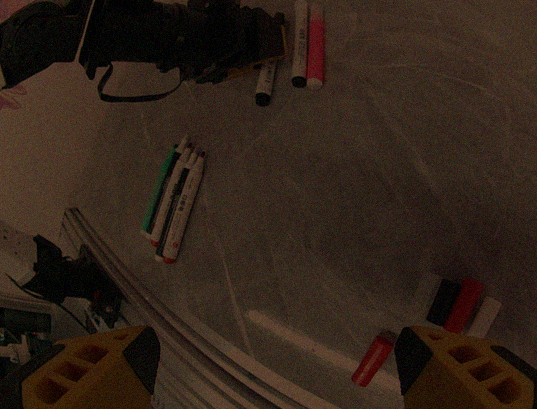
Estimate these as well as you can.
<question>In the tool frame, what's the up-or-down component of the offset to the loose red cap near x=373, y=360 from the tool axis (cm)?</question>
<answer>A correction of 9.0 cm down.</answer>
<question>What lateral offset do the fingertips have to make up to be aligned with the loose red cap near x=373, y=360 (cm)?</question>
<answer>My estimate is 6.7 cm right.</answer>
